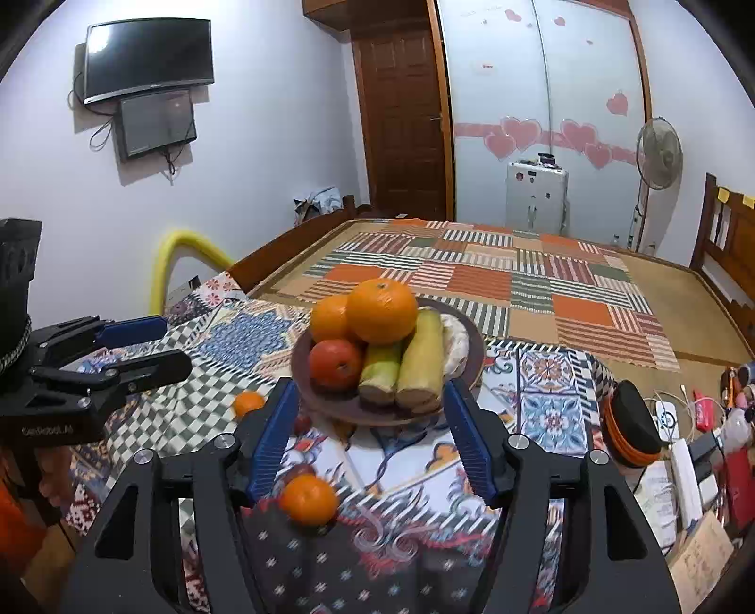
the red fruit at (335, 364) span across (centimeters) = 4.7
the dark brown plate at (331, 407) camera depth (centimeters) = 23.7
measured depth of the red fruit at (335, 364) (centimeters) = 24.3
